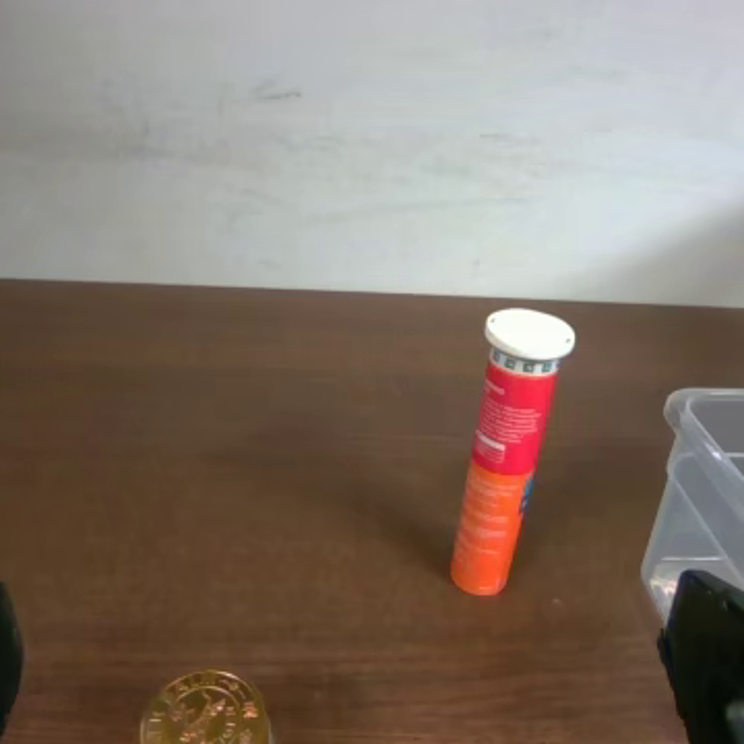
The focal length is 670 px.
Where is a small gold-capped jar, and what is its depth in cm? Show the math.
Position in the image: (207, 709)
Edges: (147, 706), (263, 706)
Size in the image = 263 - 147 = 116 px
Physical size ≈ 4.5 cm
Distance = focal length * physical size / size in the image = 670 * 4.5 / 116 = 26.0 cm
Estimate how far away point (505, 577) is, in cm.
32.2
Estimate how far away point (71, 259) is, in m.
0.612
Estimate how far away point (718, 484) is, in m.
0.253
